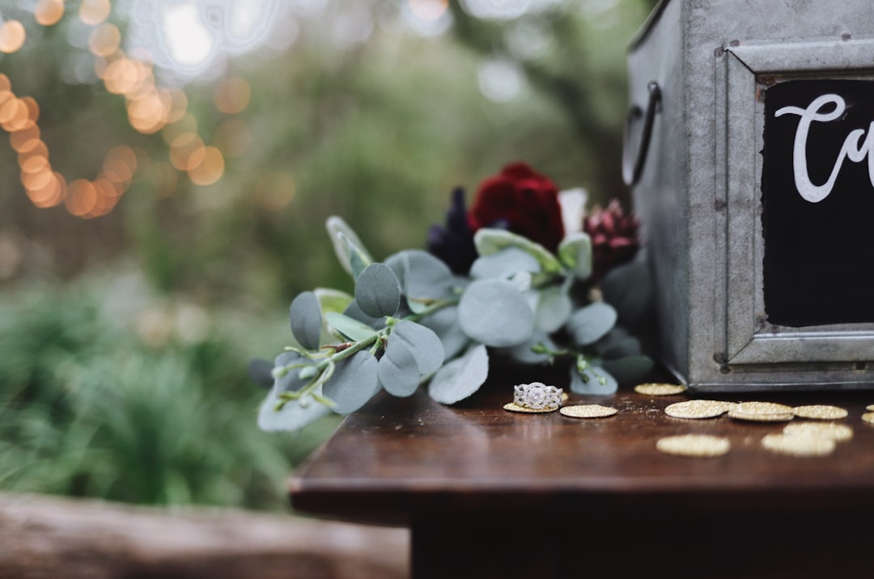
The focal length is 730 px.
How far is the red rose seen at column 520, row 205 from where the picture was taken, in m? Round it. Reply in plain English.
The z-distance from the camera to the red rose seen at column 520, row 205 is 0.37m.
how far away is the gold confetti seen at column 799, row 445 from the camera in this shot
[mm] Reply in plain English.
The depth of the gold confetti seen at column 799, row 445 is 243mm.
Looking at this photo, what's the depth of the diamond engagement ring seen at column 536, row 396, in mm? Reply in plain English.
The distance between the lens and the diamond engagement ring seen at column 536, row 396 is 297mm.
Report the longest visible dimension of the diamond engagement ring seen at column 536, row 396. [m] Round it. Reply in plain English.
The longest measurement of the diamond engagement ring seen at column 536, row 396 is around 0.02m.
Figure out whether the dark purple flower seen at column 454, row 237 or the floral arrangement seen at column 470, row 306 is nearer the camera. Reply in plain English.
Measured from the camera, the closer of the floral arrangement seen at column 470, row 306 and the dark purple flower seen at column 454, row 237 is the floral arrangement.
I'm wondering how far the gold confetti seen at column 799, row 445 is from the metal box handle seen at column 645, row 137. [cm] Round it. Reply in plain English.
The straight-line distance between the metal box handle seen at column 645, row 137 and the gold confetti seen at column 799, row 445 is 18cm.
